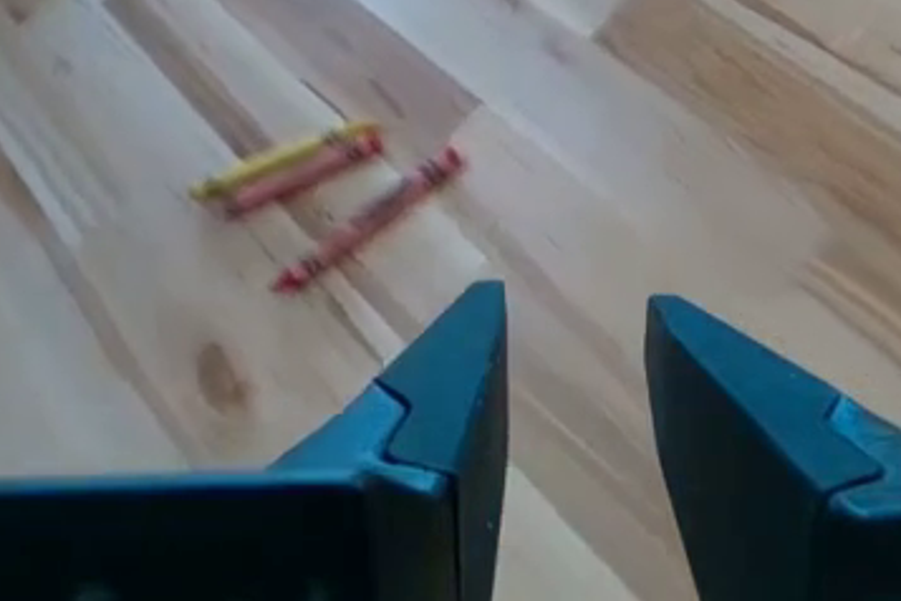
In image coordinates, the yellow crayon at (288, 155) lies on the following side of the gripper: left.
The correct sideways move for the gripper to avoid the red crayon at (344, 241) is to the right.
